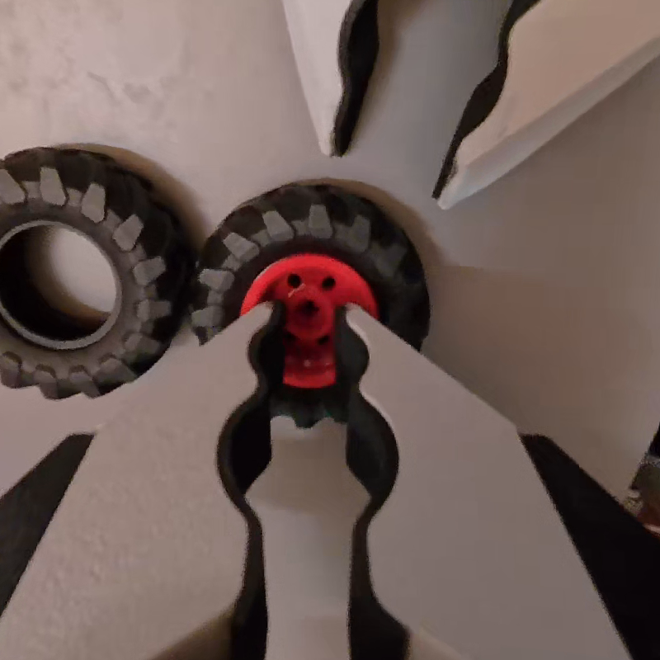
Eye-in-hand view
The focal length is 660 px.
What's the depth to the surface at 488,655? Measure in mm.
Somewhere near 65 mm.
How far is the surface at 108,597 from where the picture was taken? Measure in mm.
Maybe 70 mm.
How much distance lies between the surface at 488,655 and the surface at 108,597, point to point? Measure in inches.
~1.6 in
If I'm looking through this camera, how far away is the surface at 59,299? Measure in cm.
16.9 cm.
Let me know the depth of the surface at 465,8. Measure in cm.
15.2 cm, roughly.
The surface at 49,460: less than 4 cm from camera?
no
